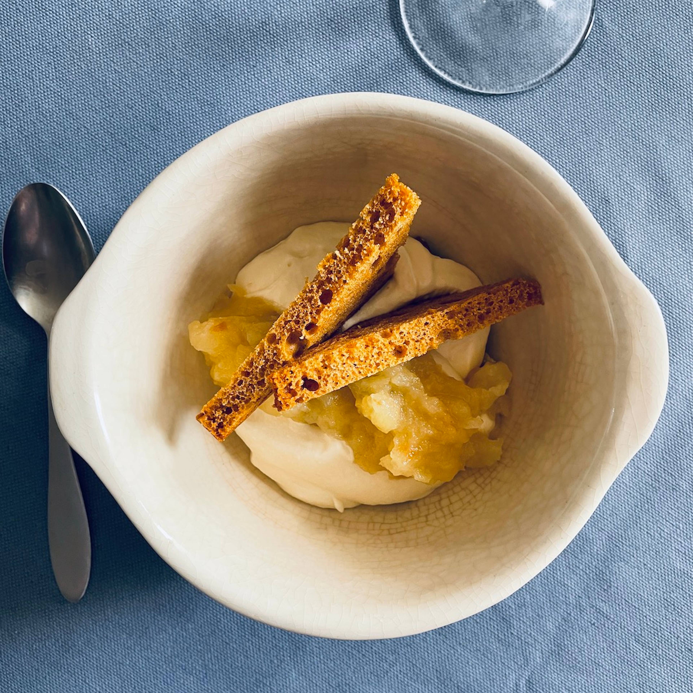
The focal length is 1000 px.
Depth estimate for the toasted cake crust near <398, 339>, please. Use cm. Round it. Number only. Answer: 32
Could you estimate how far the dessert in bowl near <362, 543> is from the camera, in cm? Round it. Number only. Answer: 34
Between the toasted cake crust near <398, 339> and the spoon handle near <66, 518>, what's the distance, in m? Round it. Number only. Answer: 0.15
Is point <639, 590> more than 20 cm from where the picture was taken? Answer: Yes.
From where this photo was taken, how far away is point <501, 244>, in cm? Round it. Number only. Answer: 34
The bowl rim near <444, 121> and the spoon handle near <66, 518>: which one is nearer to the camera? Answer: bowl rim
